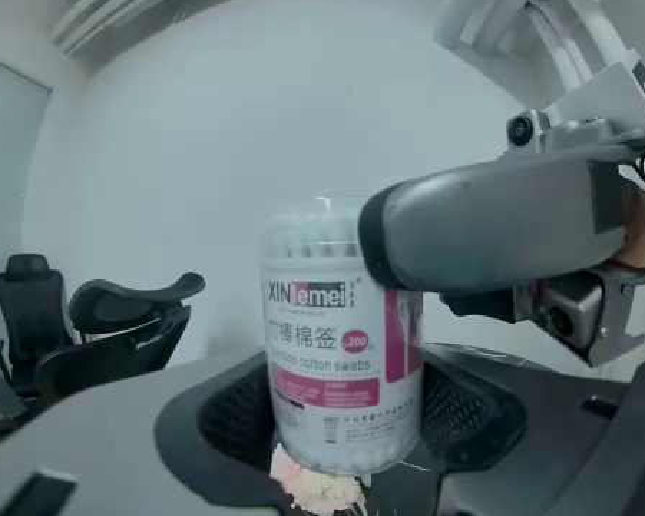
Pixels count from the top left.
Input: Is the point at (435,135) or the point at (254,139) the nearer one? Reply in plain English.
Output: Out of the point at (435,135) and the point at (254,139), closest to the camera is the point at (435,135).
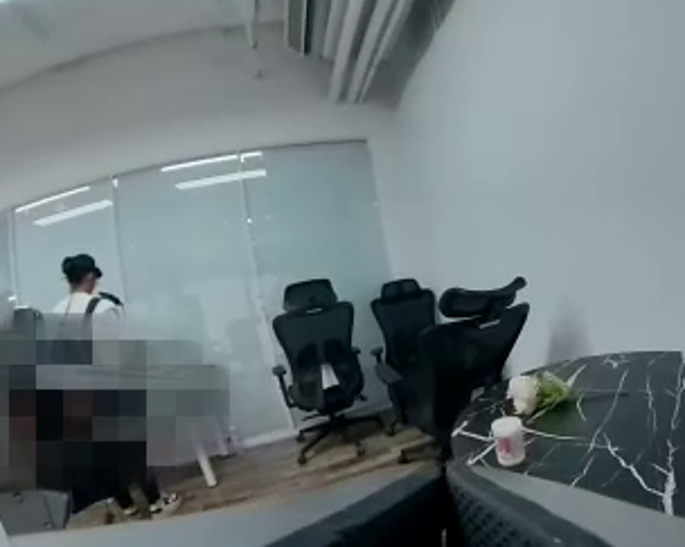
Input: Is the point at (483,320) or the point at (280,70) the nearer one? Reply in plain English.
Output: Out of the point at (483,320) and the point at (280,70), closest to the camera is the point at (483,320).
